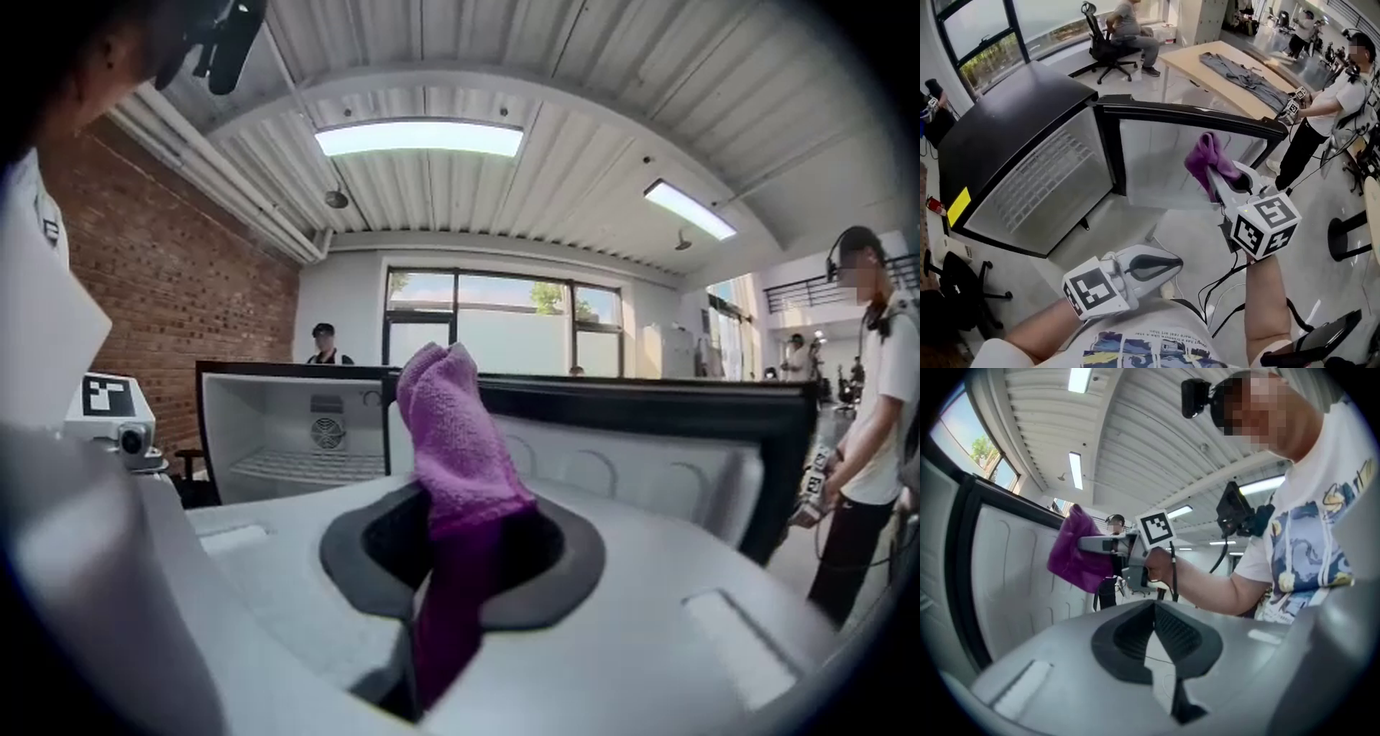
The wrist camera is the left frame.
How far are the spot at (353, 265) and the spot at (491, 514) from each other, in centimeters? ~292 centimeters
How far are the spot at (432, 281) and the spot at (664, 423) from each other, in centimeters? ~287 centimeters
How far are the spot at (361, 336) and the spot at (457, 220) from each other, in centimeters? ~169 centimeters
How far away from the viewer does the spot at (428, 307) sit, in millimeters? ~2681 millimeters
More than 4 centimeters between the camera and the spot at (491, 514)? yes
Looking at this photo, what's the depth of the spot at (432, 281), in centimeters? ~268 centimeters
